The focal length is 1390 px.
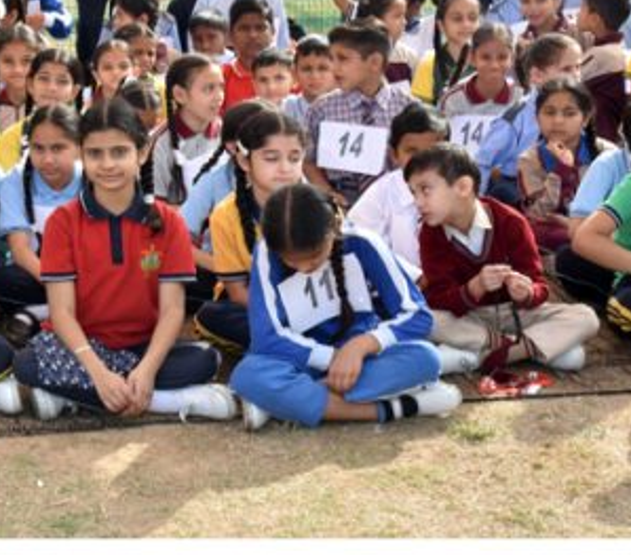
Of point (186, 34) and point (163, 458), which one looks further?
point (186, 34)

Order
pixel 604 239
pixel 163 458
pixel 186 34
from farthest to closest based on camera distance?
pixel 186 34
pixel 604 239
pixel 163 458

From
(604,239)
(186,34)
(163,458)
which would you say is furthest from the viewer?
(186,34)

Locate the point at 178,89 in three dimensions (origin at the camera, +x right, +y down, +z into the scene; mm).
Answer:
(-539, -741, 5441)

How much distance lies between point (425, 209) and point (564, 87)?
1.24m

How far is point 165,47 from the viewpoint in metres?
7.46

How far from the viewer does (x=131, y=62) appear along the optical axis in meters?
6.41

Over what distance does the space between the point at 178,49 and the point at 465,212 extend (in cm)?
355

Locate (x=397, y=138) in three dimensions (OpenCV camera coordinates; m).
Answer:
(0.32, -0.54, 5.42)

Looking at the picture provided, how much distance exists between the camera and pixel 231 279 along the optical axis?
4817 millimetres

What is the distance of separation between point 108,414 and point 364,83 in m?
2.13

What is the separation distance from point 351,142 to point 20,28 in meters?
1.70

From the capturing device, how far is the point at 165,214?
14.7ft

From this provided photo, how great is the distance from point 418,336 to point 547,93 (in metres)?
1.60

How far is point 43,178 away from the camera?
499 cm

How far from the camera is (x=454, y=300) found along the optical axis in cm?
486

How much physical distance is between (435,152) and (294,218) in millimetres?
704

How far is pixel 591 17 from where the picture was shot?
722 centimetres

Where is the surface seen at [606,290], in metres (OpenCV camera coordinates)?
(1.08, 0.04, 5.37)

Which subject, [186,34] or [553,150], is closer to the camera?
[553,150]

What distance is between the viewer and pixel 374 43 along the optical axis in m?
5.85

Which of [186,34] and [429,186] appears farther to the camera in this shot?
[186,34]

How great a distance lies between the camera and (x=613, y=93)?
6.96 metres
